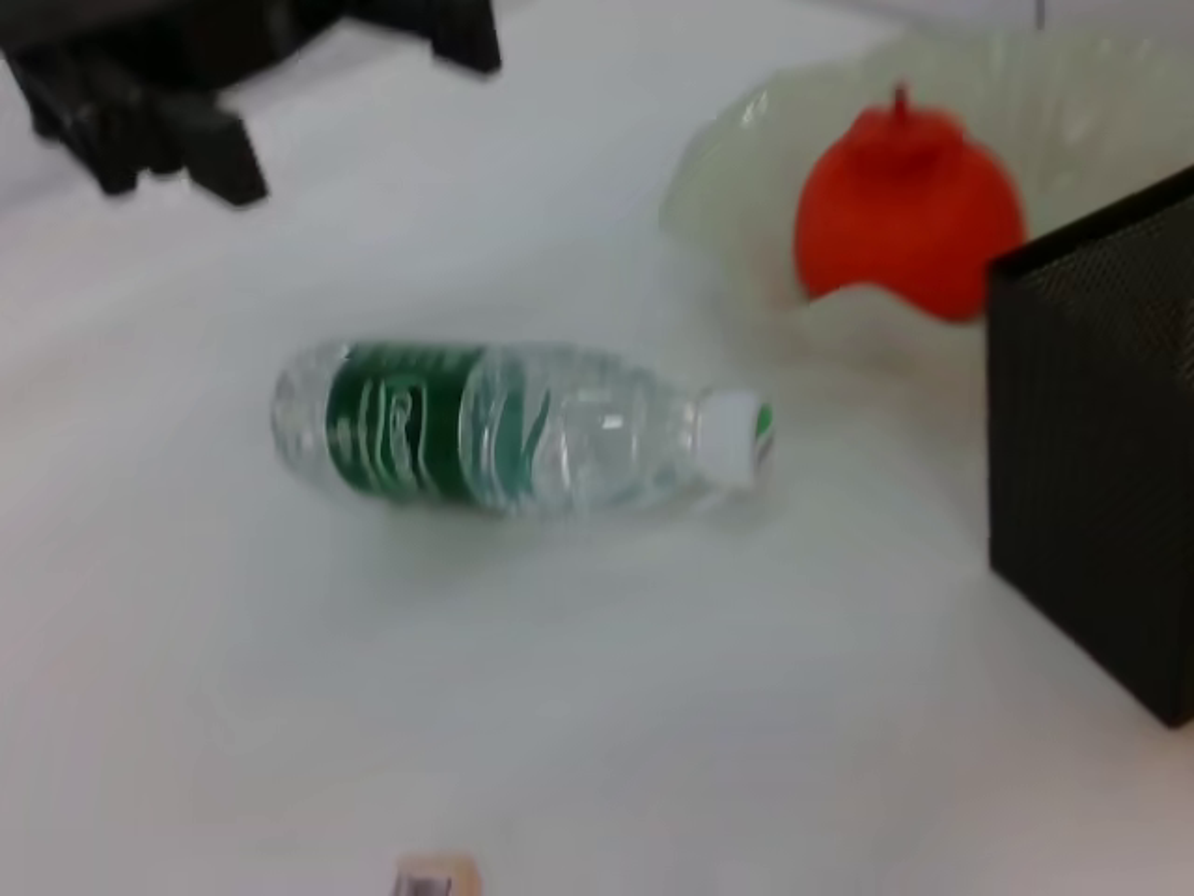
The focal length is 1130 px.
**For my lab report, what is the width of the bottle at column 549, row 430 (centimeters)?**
5.7 cm

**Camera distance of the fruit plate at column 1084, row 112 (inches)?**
18.6 in

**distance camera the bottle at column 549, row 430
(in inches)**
14.6 in

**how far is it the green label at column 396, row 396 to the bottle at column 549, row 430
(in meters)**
0.055 m

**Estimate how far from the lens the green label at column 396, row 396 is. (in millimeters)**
384 mm

